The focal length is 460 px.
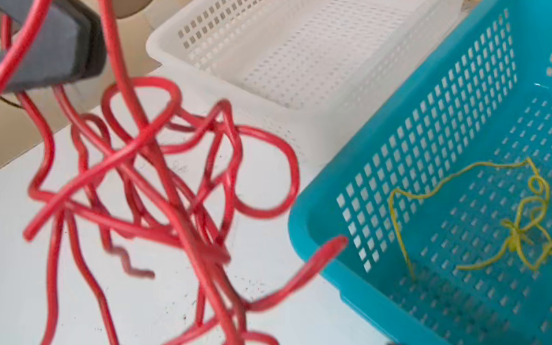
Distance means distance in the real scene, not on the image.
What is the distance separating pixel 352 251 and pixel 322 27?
35.8 centimetres

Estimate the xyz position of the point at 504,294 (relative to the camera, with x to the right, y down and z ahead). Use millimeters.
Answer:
(165, 80, 354)

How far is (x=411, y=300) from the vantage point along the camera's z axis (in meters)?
0.367

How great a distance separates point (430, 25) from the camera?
0.456 metres

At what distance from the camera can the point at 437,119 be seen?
1.264 feet

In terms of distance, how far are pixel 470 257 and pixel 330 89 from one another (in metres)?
0.234

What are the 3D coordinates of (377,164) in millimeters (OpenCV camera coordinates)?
(76, -8, 350)

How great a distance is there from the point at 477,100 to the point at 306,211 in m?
0.212

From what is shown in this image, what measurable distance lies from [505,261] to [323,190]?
158 millimetres

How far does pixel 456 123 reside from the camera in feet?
1.333

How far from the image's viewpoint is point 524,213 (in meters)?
0.388

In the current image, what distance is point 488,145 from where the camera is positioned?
435mm

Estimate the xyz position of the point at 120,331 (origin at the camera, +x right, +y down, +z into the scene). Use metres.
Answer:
(-0.134, 0.125, 0.410)

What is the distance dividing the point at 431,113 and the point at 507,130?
0.367 ft

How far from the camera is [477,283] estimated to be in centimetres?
36.4

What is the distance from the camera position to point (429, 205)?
0.404 meters

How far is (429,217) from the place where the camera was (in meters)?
0.402

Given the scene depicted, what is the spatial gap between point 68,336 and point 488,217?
1.219 ft
